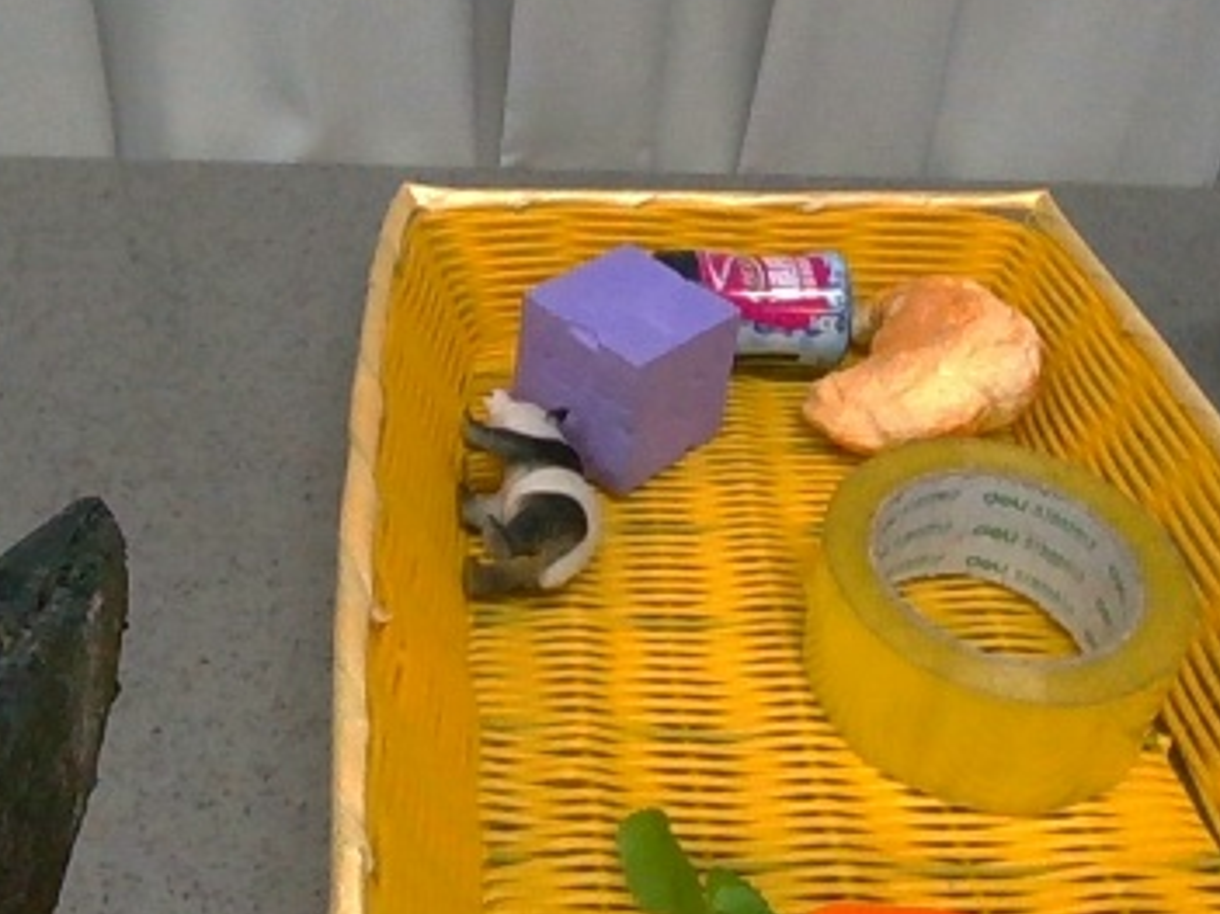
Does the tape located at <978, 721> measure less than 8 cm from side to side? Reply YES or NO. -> NO
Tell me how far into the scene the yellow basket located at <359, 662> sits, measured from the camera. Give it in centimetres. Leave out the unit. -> 35.1
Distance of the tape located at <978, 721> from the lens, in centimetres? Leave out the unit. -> 38.3
